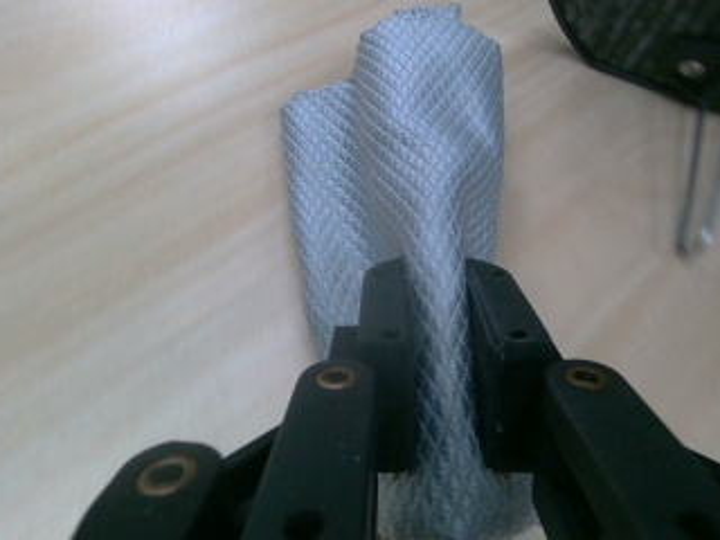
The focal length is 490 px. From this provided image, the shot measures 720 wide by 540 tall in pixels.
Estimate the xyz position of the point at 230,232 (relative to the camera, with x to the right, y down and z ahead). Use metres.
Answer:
(-0.037, -0.011, 0.142)

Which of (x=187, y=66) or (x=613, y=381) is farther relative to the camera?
(x=187, y=66)

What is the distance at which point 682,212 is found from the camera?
16.1cm

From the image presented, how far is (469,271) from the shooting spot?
9.3 centimetres

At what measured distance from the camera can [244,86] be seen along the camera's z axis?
0.532 feet

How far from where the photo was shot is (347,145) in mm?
125

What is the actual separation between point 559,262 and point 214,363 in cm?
10.4

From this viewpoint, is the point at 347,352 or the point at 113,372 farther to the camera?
the point at 113,372

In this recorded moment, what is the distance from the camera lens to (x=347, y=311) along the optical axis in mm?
105

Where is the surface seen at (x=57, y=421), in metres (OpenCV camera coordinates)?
(-0.071, 0.036, 0.119)

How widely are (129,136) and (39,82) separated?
3.4 cm

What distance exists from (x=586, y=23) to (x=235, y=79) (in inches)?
4.79

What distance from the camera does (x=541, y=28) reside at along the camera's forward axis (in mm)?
189

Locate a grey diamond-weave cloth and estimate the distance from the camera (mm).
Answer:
(406, 169), 100 mm

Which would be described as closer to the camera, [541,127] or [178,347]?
[178,347]

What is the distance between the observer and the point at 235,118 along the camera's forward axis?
157 mm

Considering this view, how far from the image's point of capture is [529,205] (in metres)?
0.15

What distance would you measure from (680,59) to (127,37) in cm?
18.6
